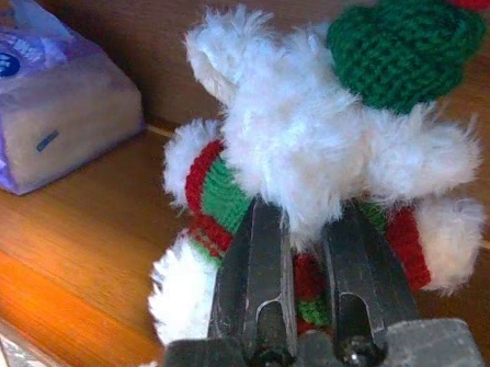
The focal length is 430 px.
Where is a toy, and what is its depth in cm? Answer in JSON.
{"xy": [330, 123], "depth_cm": 9.3}
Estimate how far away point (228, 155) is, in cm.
10.8
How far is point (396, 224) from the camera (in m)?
0.104
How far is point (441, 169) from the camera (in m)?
0.098
